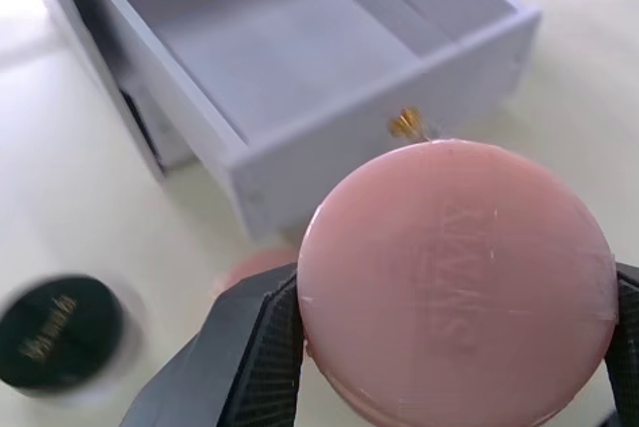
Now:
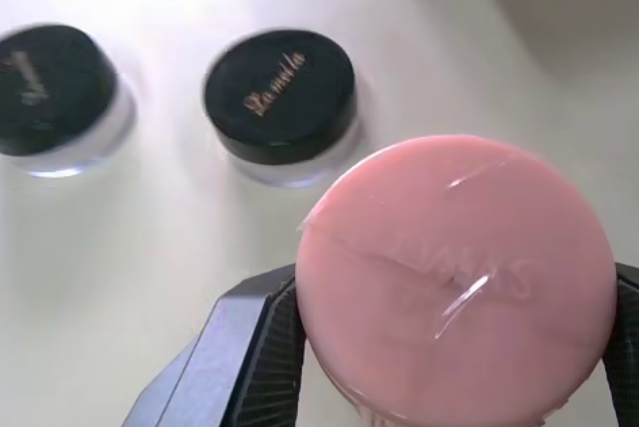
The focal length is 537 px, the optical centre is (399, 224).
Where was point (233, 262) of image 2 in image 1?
out of view
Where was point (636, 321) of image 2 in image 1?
on the gripper
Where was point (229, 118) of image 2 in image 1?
out of view
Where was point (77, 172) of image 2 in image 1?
out of view
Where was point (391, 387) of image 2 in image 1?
moved
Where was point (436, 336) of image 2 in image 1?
moved
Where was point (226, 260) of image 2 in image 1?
out of view
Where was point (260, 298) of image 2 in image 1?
on the gripper
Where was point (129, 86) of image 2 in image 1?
out of view
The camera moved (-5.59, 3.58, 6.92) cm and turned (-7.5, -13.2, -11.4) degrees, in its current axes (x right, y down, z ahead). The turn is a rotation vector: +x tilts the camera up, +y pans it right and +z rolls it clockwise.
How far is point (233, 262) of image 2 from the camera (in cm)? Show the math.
Same point in image 1: out of view, so can't triangulate
Estimated depth ≈ 17.1 cm
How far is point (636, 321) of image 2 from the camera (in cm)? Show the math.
Same point in image 1: it moves with the camera, so can't triangulate
Estimated depth ≈ 7.8 cm
